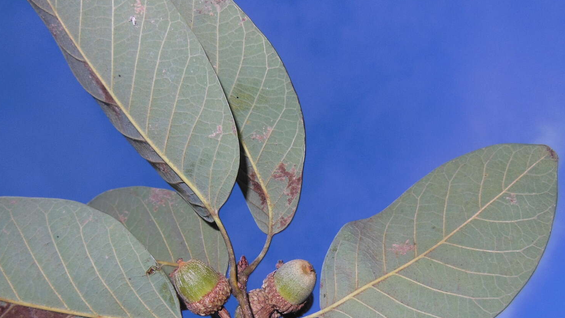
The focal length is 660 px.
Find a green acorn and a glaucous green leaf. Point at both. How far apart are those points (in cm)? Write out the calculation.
Green acorn: pixel (200, 286), depth ~ 16.4 cm
Glaucous green leaf: pixel (444, 248), depth ~ 17.0 cm
Difference across the image ~ 6.3 cm
Depth difference = 17.0 - 16.4 = 0.6 cm
Total distance = sqrt(difference across the image**2 + depth difference**2) = sqrt(6.3**2 + 0.6**2) = 6.3 cm
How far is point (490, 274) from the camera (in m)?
0.169
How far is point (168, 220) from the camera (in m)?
0.195
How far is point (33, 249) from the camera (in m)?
0.153
